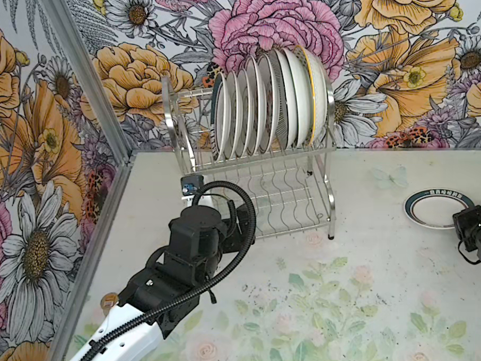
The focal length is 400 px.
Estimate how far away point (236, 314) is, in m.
0.911
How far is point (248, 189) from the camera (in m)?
1.077
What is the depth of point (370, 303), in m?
0.931
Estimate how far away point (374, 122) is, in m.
1.203
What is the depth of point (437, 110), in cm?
116.8
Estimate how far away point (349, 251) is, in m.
1.018
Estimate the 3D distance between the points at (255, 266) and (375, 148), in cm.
55.9
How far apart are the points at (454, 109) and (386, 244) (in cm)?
45.5
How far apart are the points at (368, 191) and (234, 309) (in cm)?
49.3
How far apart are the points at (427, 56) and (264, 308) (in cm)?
74.9
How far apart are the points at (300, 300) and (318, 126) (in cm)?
41.1
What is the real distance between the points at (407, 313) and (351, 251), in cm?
19.9
